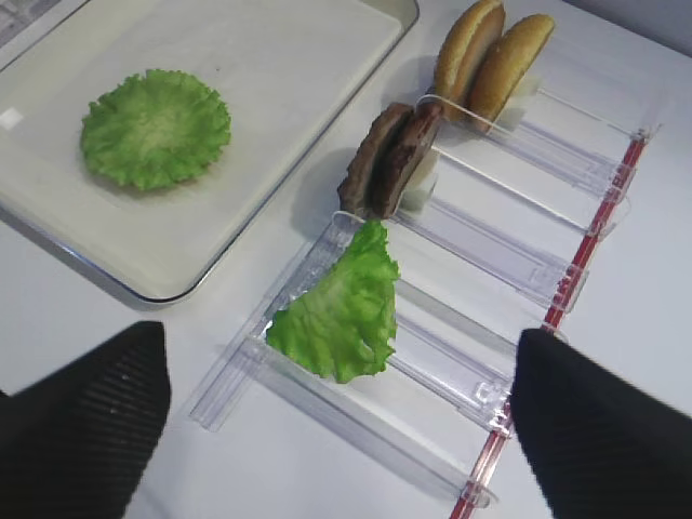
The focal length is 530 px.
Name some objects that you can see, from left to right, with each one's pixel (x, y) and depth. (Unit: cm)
- green lettuce leaf: [157, 129]; 42.0 cm
- white tray: [284, 69]; 47.5 cm
- green lettuce leaf: [342, 328]; 32.0 cm
- brown burger patty: [353, 193]; 34.3 cm
- brown burger patty: [415, 140]; 34.0 cm

